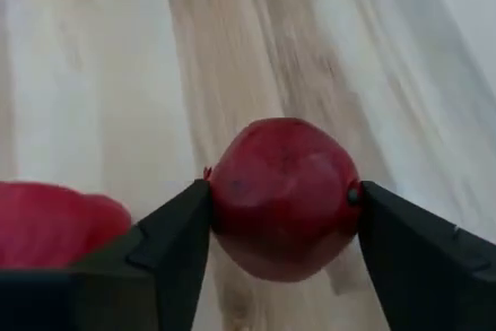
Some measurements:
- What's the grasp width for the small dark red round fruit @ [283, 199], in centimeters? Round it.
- 4 cm
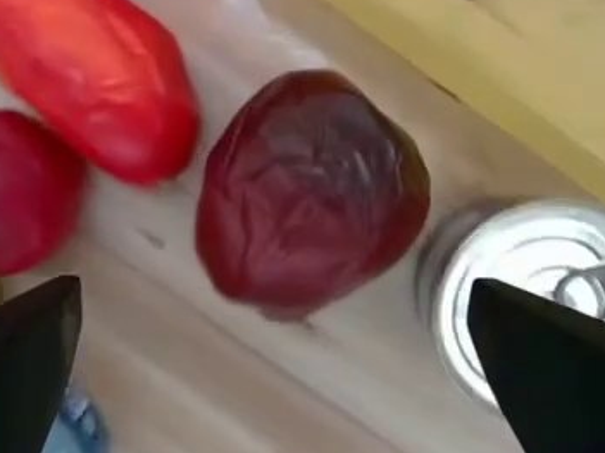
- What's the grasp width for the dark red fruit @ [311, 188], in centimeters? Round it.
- 8 cm
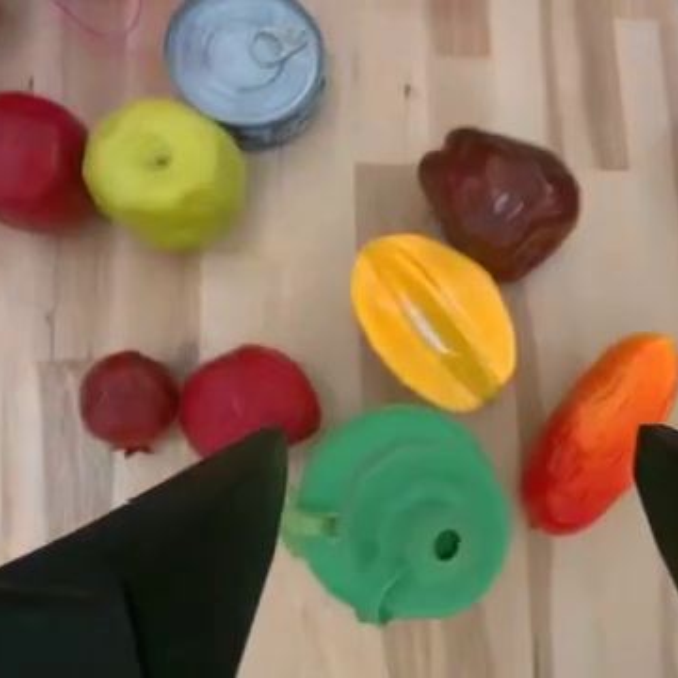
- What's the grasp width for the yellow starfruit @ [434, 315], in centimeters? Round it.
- 7 cm
